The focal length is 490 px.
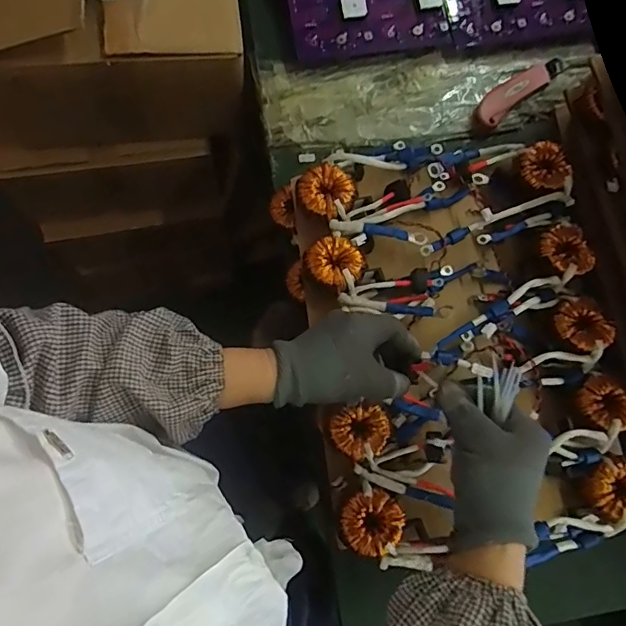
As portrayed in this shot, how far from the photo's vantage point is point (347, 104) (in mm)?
638

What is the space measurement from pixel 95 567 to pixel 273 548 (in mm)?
233

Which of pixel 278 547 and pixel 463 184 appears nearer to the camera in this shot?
pixel 278 547

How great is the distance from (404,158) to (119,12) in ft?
1.265

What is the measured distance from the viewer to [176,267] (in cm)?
112.5

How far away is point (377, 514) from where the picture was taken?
0.459 m

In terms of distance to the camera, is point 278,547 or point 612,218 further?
point 612,218

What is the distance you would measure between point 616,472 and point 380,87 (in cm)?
51.6

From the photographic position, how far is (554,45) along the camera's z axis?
657 mm

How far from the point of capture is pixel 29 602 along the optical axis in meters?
0.179

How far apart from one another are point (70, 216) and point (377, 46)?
0.564 m

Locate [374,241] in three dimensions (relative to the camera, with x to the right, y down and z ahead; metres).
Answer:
(0.067, -0.078, 0.540)

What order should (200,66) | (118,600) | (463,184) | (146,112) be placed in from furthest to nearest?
1. (146,112)
2. (200,66)
3. (463,184)
4. (118,600)

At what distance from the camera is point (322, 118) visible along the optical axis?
0.635 metres

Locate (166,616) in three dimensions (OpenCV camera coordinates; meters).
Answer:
(-0.064, 0.132, 0.215)

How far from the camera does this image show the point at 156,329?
37.2 centimetres

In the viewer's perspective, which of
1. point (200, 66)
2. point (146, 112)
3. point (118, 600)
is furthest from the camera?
point (146, 112)

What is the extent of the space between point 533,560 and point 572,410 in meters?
0.147

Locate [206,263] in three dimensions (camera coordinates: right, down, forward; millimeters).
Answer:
(-244, -112, 1132)

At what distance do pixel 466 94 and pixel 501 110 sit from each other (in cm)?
5.4

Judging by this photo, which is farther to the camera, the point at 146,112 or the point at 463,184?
the point at 146,112

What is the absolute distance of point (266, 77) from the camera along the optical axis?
2.095ft

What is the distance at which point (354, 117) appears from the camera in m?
0.633
